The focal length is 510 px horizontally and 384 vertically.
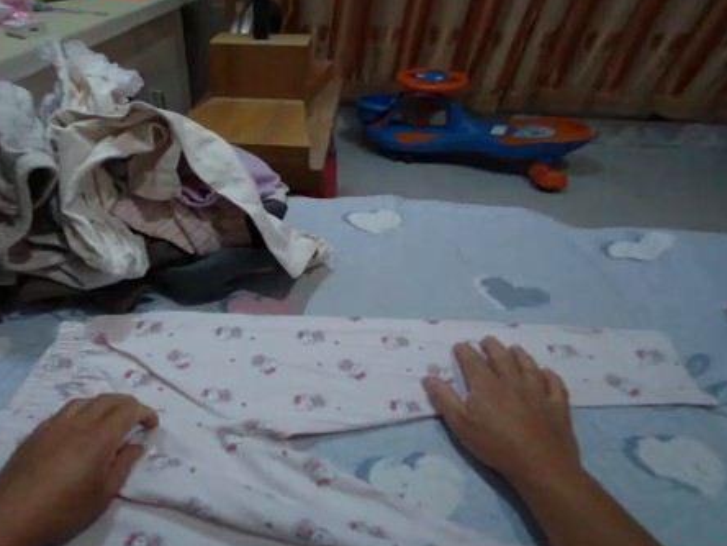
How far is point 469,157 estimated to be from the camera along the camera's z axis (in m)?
1.967

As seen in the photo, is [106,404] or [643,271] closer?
[106,404]

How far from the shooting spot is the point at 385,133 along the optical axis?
1.978 metres

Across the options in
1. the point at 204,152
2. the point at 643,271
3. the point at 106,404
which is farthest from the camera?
the point at 643,271

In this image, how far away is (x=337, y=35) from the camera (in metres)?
1.853

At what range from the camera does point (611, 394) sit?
0.518 metres

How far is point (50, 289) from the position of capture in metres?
0.465

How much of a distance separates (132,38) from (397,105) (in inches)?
46.28

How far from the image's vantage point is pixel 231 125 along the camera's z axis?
0.826 meters

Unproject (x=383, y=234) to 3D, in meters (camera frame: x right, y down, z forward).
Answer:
(0.021, -0.069, 0.693)

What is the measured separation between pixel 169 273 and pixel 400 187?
4.282 ft

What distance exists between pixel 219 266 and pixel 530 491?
1.151 ft

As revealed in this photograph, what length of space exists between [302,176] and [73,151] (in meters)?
0.450

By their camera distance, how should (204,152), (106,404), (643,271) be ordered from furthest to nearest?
(643,271) → (204,152) → (106,404)

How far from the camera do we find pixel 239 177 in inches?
18.91

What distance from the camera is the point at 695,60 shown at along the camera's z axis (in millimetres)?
2063

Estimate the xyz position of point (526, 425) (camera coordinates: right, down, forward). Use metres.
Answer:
(0.113, 0.147, 0.417)

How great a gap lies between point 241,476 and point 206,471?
0.026 m

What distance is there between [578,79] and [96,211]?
2.139m

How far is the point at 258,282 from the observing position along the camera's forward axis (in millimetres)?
571

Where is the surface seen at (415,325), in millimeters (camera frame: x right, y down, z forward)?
(47, 70, 549)

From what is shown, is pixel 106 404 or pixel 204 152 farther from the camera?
pixel 204 152
